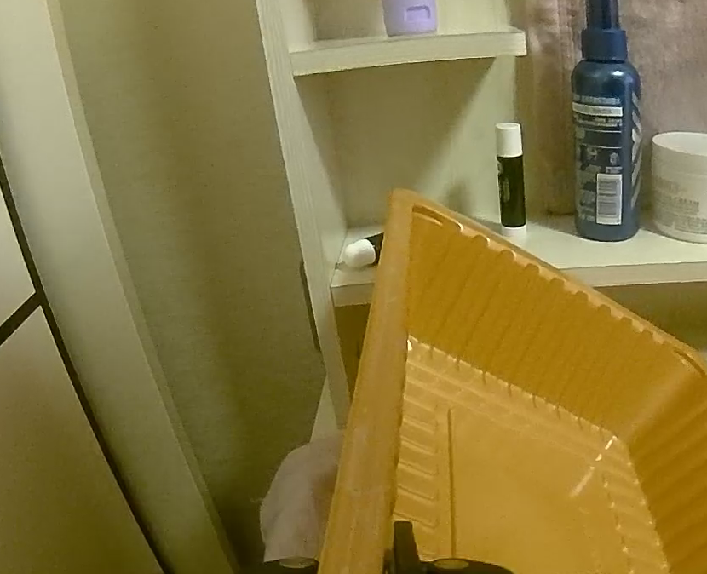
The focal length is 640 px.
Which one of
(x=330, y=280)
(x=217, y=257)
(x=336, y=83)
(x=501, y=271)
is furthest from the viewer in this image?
(x=217, y=257)

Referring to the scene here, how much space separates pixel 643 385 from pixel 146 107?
0.377 meters

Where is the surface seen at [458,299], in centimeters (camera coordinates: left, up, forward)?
(-5.3, -0.6, 32.5)

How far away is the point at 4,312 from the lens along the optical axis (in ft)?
1.347

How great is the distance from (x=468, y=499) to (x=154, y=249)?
1.071 ft

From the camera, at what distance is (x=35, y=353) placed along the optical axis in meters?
0.438

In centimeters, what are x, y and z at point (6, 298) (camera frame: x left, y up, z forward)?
(24.9, -0.1, 41.4)

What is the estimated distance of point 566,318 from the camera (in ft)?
1.076

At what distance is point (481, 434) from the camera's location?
0.292m

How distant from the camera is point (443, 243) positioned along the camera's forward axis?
31.6cm

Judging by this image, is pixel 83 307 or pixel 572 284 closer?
pixel 572 284

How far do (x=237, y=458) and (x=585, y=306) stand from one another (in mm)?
356

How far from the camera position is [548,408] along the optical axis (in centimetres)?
33.9

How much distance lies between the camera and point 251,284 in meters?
0.488

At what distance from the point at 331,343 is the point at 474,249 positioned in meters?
0.111

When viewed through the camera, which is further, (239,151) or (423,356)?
(239,151)

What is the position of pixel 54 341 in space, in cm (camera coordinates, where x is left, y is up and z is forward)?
(23.2, -3.6, 45.9)

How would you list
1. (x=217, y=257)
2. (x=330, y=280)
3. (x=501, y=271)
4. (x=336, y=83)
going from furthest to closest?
1. (x=217, y=257)
2. (x=336, y=83)
3. (x=330, y=280)
4. (x=501, y=271)

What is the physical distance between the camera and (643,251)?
0.360 meters

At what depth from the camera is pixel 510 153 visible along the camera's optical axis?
0.376 metres

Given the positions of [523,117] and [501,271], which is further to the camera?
[523,117]

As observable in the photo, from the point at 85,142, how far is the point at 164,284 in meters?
0.131

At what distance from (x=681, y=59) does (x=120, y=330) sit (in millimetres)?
439
